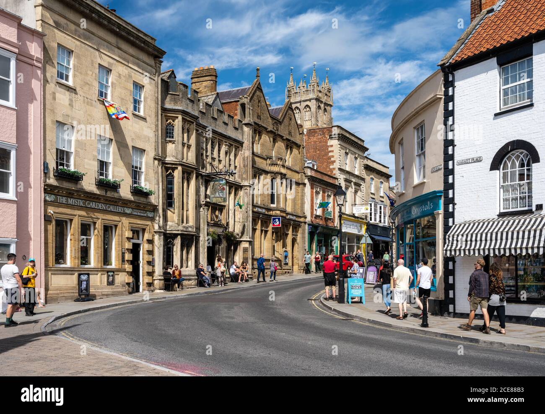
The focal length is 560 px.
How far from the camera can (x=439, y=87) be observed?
64.7 feet

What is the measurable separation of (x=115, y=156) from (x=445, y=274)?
1640 centimetres

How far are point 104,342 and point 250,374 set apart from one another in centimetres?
452

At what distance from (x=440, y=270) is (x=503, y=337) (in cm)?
571

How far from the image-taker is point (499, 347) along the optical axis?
12766 millimetres

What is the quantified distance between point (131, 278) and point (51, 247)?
19.3 ft

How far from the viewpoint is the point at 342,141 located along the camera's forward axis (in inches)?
2405

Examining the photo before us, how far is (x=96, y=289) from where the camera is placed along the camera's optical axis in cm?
2544

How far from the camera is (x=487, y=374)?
8.98 m

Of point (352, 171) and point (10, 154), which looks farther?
point (352, 171)

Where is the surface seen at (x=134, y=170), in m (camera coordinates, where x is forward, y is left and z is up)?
(28.83, 7.06, 1.86)

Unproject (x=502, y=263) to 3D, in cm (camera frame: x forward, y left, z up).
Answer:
(1739, -709, -175)

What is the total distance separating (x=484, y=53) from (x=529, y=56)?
1.49m

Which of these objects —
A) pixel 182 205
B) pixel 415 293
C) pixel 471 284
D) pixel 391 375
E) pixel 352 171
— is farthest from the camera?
pixel 352 171

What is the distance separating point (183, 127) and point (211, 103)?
6441 millimetres

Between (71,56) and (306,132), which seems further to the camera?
(306,132)

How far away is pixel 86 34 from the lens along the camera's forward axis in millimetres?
25828

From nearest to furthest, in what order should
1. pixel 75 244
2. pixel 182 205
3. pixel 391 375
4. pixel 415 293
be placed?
1. pixel 391 375
2. pixel 415 293
3. pixel 75 244
4. pixel 182 205

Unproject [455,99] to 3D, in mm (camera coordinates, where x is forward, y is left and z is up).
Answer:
(18938, -6158, 3618)

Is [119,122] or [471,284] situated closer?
[471,284]

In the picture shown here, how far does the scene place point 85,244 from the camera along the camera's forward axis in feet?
82.4

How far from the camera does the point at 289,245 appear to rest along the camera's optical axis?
4872 centimetres

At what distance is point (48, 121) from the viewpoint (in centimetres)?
2309
